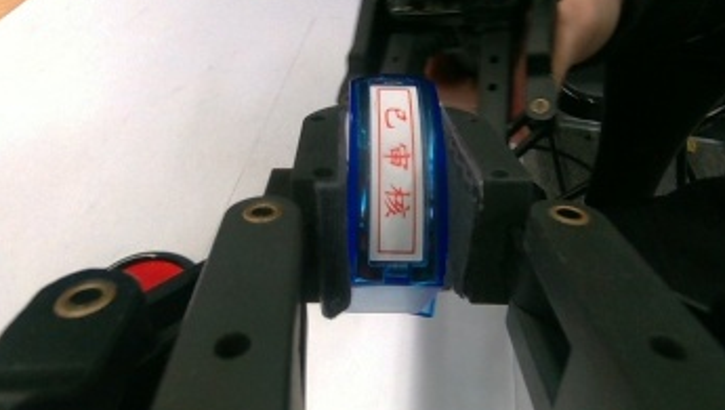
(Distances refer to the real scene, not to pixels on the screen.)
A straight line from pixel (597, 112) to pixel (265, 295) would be 84 cm long.
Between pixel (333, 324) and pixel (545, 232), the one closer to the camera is pixel (545, 232).
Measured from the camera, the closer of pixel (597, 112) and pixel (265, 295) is pixel (265, 295).
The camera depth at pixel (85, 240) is 28 cm.
